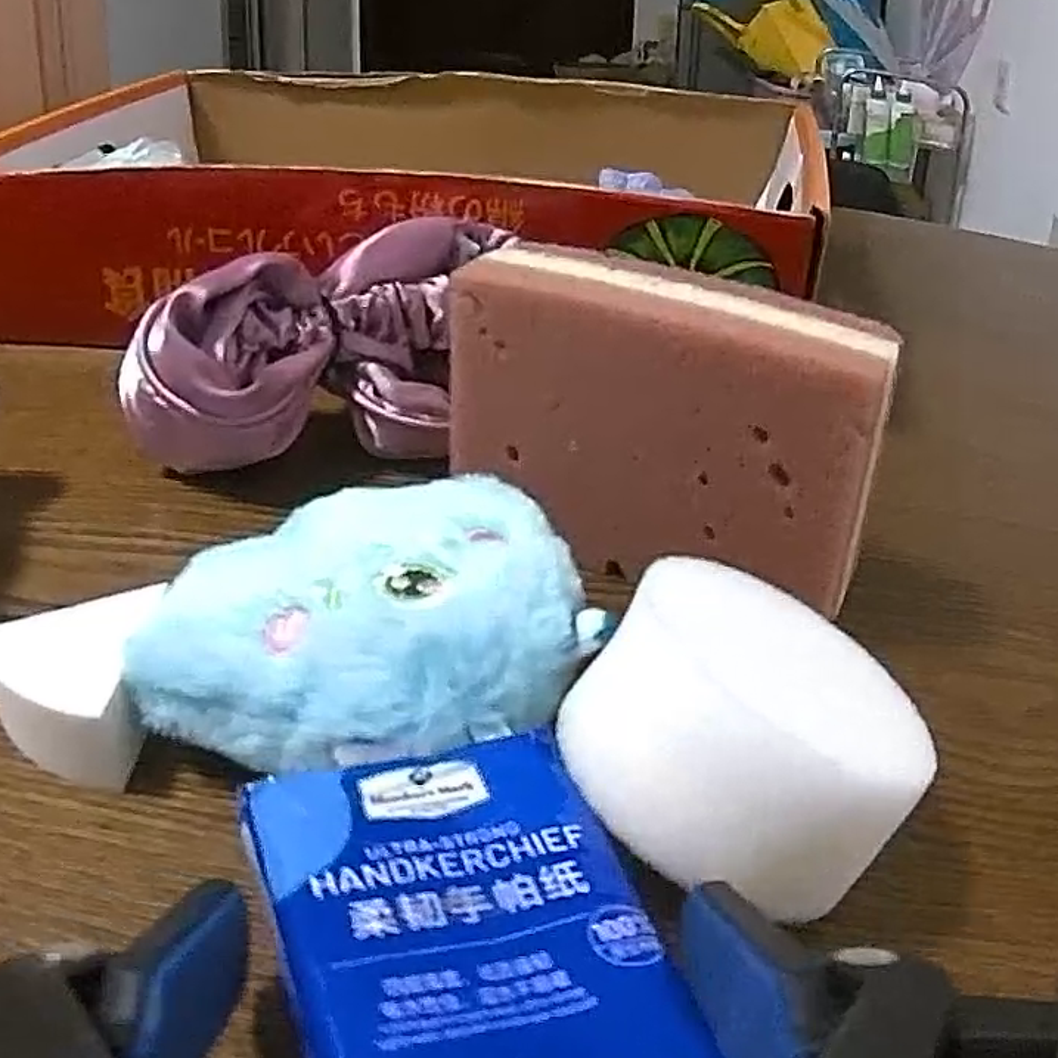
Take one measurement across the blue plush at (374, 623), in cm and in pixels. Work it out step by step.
True size ~ 8.8 cm
Opposite edges: (121, 659), (584, 595)
Apparent size = sqrt((584 - 121)**2 + (659 - 595)**2) = 467 px
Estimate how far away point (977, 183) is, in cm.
166.9
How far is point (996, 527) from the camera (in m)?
0.293
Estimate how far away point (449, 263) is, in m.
0.305
